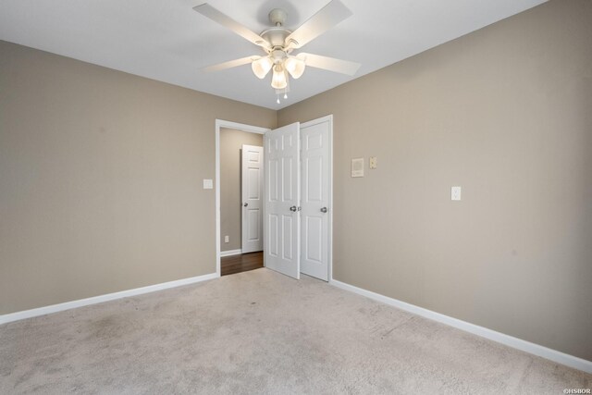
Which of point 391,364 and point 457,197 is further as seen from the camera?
point 457,197

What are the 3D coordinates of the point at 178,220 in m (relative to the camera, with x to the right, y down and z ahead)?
(-1.47, 0.29, 3.42)

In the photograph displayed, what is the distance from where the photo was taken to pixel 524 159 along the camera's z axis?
2.01 meters

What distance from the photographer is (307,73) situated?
299cm

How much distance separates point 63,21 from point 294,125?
2.39m

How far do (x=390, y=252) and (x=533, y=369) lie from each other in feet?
4.35

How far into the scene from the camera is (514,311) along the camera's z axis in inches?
81.2

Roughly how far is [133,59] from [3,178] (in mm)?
1563

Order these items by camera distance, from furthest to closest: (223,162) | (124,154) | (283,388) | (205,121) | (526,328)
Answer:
(223,162) → (205,121) → (124,154) → (526,328) → (283,388)

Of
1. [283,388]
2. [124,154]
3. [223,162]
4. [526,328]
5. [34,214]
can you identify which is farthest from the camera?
[223,162]

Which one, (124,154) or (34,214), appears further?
(124,154)

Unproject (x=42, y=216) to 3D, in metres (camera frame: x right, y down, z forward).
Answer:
(-2.39, 0.17, 2.57)

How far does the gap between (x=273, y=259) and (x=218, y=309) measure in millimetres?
1444

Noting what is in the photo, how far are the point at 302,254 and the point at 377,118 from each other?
2.06m

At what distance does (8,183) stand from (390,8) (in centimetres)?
347

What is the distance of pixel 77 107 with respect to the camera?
108 inches

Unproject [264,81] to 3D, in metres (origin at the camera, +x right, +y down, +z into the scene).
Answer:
(-0.38, -1.37, 3.23)

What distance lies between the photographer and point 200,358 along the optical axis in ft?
6.30

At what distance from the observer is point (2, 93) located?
2.39 metres

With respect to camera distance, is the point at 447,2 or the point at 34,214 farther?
the point at 34,214

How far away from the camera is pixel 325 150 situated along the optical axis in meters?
3.55

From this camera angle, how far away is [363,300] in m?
2.97

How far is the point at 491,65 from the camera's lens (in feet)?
7.07
